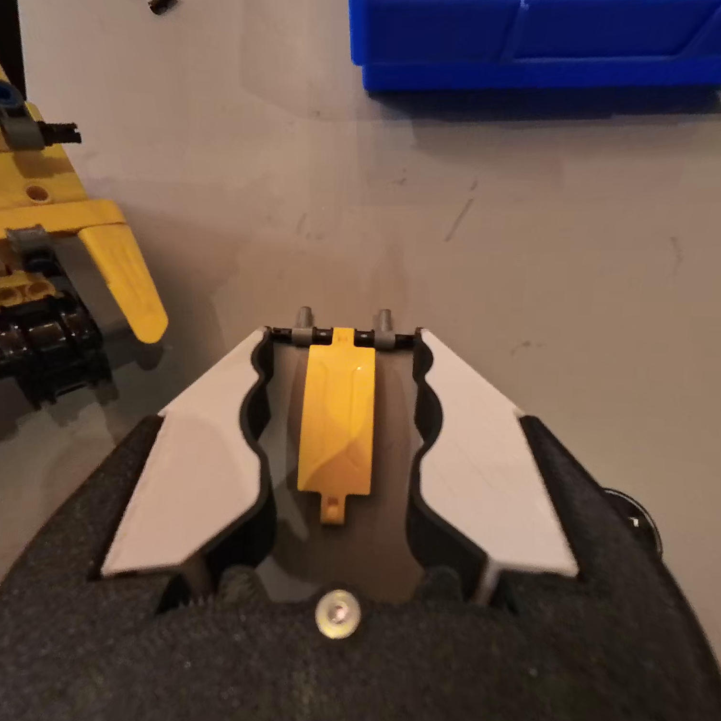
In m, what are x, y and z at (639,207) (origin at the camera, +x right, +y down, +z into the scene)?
(0.126, -0.068, 0.181)

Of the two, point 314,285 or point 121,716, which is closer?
point 121,716

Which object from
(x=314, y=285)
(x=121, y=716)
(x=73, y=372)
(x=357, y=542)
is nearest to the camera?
(x=121, y=716)

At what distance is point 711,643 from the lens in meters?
0.125

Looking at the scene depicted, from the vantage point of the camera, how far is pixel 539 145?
0.624ft

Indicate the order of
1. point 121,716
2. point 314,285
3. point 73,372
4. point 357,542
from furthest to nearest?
point 314,285 > point 357,542 > point 73,372 > point 121,716

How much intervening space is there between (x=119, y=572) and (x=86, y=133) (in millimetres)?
208

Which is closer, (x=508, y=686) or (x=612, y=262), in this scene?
(x=508, y=686)

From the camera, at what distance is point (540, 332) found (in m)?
0.159

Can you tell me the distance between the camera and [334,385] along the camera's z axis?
13.4 cm

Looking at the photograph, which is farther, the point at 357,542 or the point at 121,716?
the point at 357,542

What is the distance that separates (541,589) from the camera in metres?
0.059

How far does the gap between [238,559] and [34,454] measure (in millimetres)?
118

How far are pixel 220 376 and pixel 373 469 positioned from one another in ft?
0.215

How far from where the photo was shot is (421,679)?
0.149ft

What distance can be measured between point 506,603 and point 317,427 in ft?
0.263

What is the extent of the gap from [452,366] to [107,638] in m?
0.094

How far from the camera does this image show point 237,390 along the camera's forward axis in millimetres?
100

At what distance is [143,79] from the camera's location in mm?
194

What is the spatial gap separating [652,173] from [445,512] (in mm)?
203

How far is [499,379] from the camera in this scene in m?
0.152

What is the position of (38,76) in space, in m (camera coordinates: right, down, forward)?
(-0.160, -0.141, 0.191)

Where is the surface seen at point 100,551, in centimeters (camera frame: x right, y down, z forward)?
(-4.3, 3.2, 6.1)
